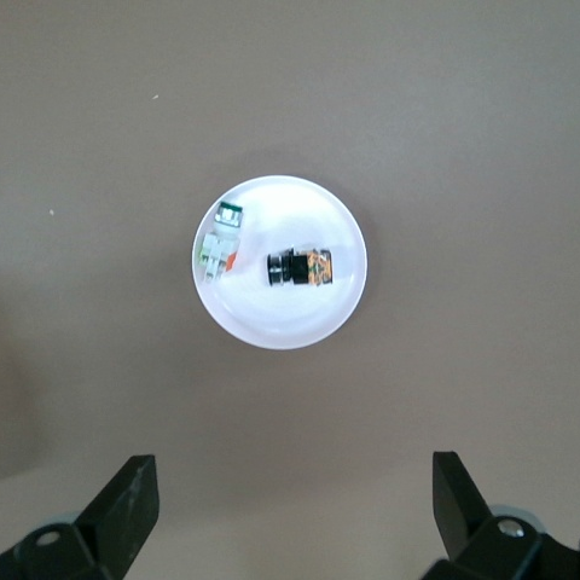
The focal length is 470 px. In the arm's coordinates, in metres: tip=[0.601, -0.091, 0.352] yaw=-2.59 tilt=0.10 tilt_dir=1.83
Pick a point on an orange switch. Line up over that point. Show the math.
Orange switch: at (299, 267)
Spot straight below the gripper: (320, 283)
Error right in the image ≈ -0.022 m
Error up in the image ≈ 0.017 m
Image right, in the arm's axes = (cos(yaw), sin(yaw)) = (cos(-2.59), sin(-2.59)) = (-0.852, -0.524)
Image up, in the arm's axes = (-sin(yaw), cos(yaw)) = (0.524, -0.852)
Move = error right × image right + error up × image up = -0.022 × (-0.852, -0.524) + 0.017 × (0.524, -0.852) = (0.028, -0.003) m
Target = tip + move = (0.601, -0.091) + (0.028, -0.003) = (0.629, -0.094) m
Distance to move = √(0.028² + (-0.003)²) = 0.028 m
Lined up before the move (within 0.02 m)? 0.028 ≥ 0.02, so no
